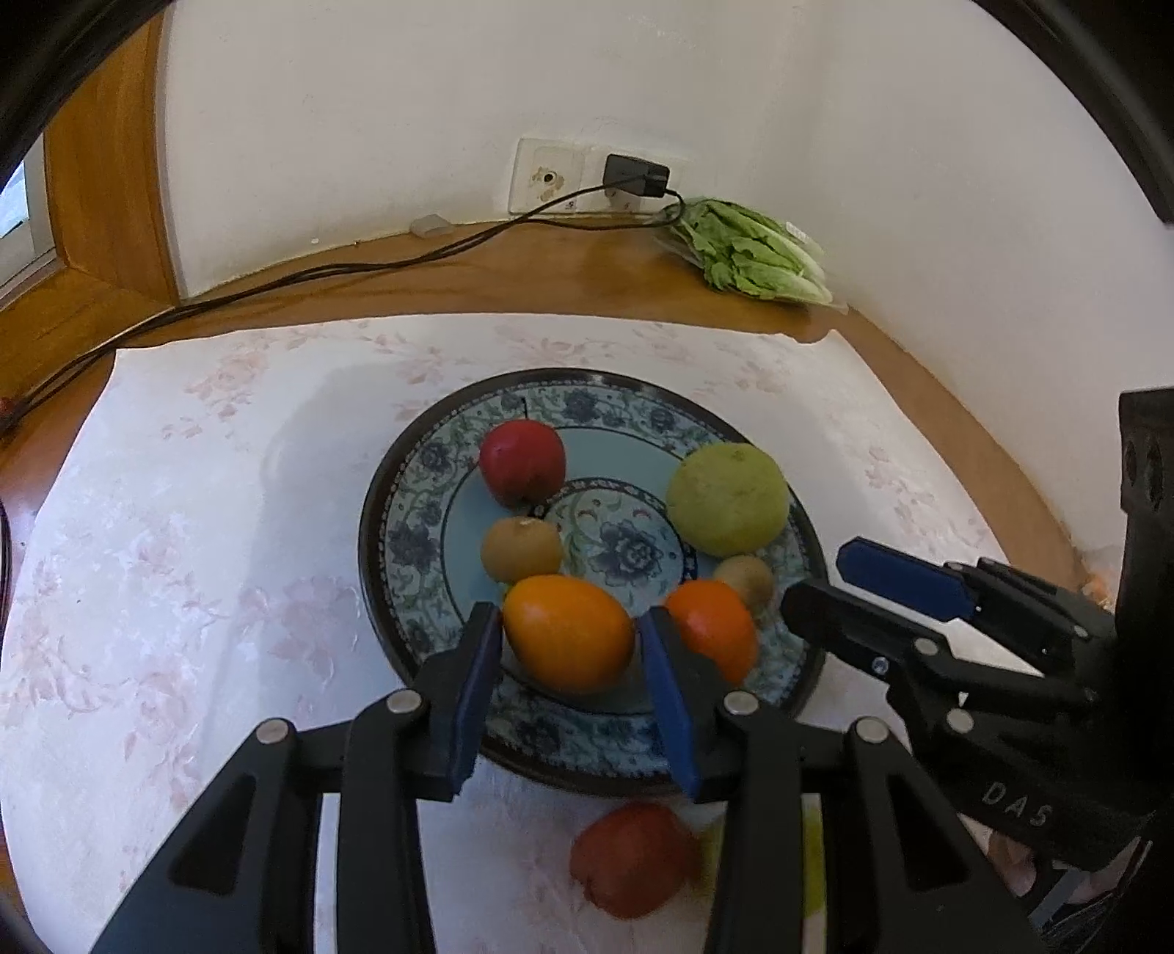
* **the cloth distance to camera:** 11.6cm
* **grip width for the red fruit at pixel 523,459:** 3.0cm
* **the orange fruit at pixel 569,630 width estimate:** 3.5cm
